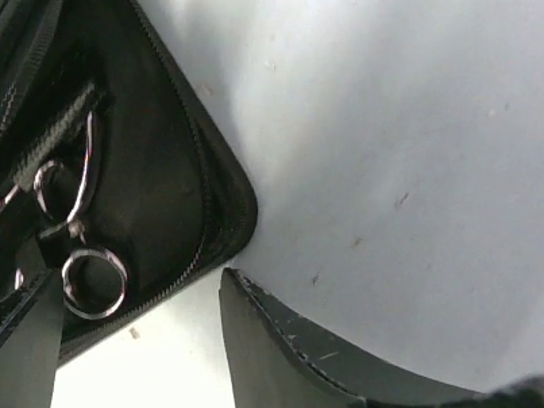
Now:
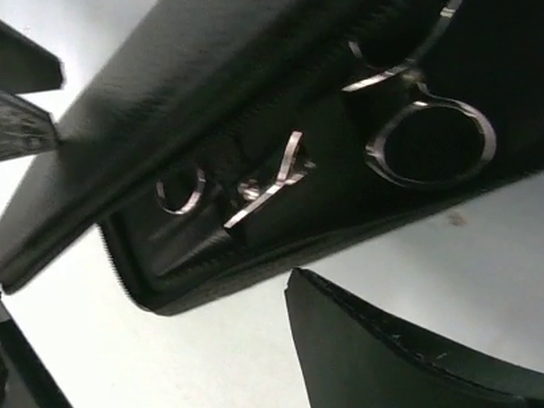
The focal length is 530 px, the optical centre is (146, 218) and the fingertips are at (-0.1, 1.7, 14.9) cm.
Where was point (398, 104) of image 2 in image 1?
[70, 250]
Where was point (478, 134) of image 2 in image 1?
[119, 276]
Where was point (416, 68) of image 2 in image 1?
[78, 221]
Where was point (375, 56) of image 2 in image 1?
[54, 210]
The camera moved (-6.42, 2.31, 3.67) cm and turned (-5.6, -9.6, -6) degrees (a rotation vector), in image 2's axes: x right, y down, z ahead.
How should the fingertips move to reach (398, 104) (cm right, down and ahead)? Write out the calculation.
Same point in image 1: (70, 250)
Lens distortion: small
With the camera's turn undone = (70, 250) rotated by (5.6, 9.6, 6) degrees = (159, 195)
Disparity in x = 159 − 398 = -239 px
Pixels from centre = 159 − 146 = 13 px
Depth = (focal length × move right − pixels from centre × move ahead) ÷ disparity = (530 × (-6.42) − 13 × 3.67) ÷ (-239) = (-3402.6 − 47.71) ÷ (-239) = -3450.31 ÷ (-239) = 14.4 cm
Right of the camera = (x − centre x) × depth ÷ focal length = (398 − 146) × 14.4 ÷ 530 = 6.8 cm
Down from the camera = (y − centre y) × depth ÷ focal length = (104 − 218) × 14.4 ÷ 530 = -3.1 cm
From the fingertips = (right, down, depth) − fingertips = (6.8, -3.1, 14.4) − (-0.1, 1.7, 14.9) = (6.9, -4.8, -0.5) cm
If I closed now, would that point be between the fingertips? no
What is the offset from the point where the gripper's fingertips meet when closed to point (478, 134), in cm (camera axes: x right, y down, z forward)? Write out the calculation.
Same point in image 1: (119, 276)
Lens distortion: small
With the camera's turn undone = (119, 276) rotated by (5.6, 9.6, 6) degrees = (205, 226)
Disparity in x = 205 − 478 = -273 px
Pixels from centre = 205 − 146 = 59 px
Depth = (focal length × move right − pixels from centre × move ahead) ÷ disparity = (530 × (-6.42) − 59 × 3.67) ÷ (-273) = (-3402.6 − 216.53) ÷ (-273) = -3619.13 ÷ (-273) = 13.3 cm
Right of the camera = (x − centre x) × depth ÷ focal length = (478 − 146) × 13.3 ÷ 530 = 8.3 cm
Down from the camera = (y − centre y) × depth ÷ focal length = (134 − 218) × 13.3 ÷ 530 = -2.1 cm
From the fingertips = (right, down, depth) − fingertips = (8.3, -2.1, 13.3) − (-0.1, 1.7, 14.9) = (8.4, -3.8, -1.6) cm
If I closed now, would that point be between the fingertips? no
